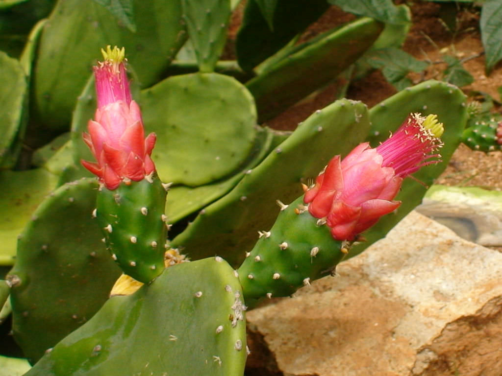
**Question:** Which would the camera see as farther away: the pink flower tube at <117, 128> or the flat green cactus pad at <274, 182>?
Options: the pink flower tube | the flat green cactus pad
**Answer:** the flat green cactus pad

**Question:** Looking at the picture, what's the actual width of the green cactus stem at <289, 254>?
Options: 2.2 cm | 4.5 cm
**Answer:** 2.2 cm

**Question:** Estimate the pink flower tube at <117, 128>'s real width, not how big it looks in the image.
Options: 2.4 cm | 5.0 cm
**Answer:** 2.4 cm

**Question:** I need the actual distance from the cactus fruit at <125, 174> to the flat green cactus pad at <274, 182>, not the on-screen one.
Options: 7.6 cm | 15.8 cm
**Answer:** 7.6 cm

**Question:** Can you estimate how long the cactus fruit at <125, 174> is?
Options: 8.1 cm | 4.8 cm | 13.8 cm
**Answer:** 8.1 cm

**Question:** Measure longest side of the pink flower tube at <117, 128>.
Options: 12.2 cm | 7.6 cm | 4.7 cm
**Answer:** 4.7 cm

